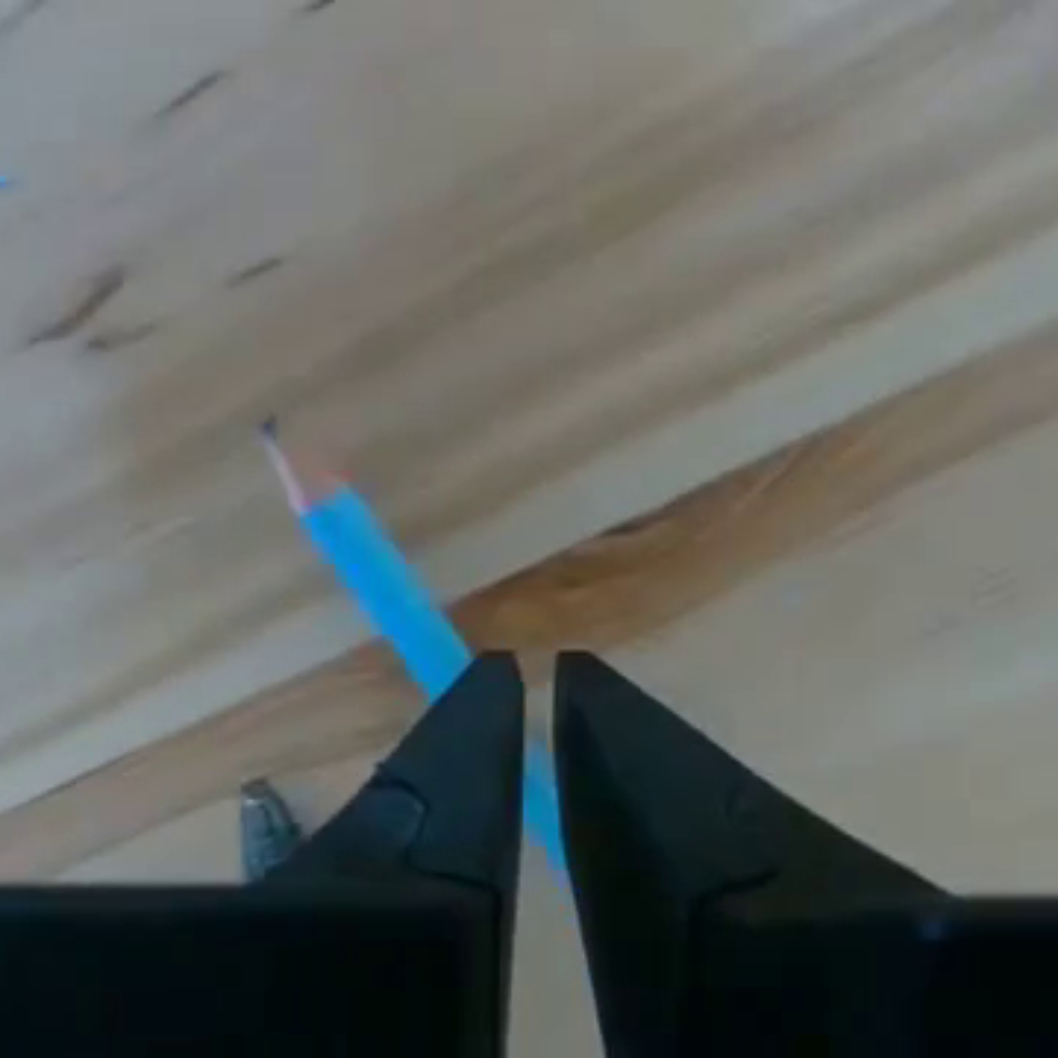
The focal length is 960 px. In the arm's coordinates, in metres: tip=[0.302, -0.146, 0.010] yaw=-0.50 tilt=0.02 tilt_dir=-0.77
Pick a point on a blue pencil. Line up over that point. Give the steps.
Blue pencil: pixel (380, 574)
Where the gripper would land: (538, 664)
Error right in the picture ≈ -0.018 m
Error up in the picture ≈ 0.013 m
Picture right, in the arm's axes = (cos(yaw), sin(yaw)) = (cos(-0.50), sin(-0.50)) = (0.878, -0.479)
Picture up, in the arm's axes = (-sin(yaw), cos(yaw)) = (0.479, 0.878)
Move = error right * picture right + error up * picture up = -0.018 * (0.878, -0.479) + 0.013 * (0.479, 0.878) = (-0.010, 0.020) m
Goal = tip + move = (0.302, -0.146) + (-0.010, 0.020) = (0.292, -0.126) m
Distance to move = sqrt((-0.010)^2 + 0.020^2) = 0.022 m
Lined up before moving (within 0.02 m)? 0.022 >= 0.02, so no
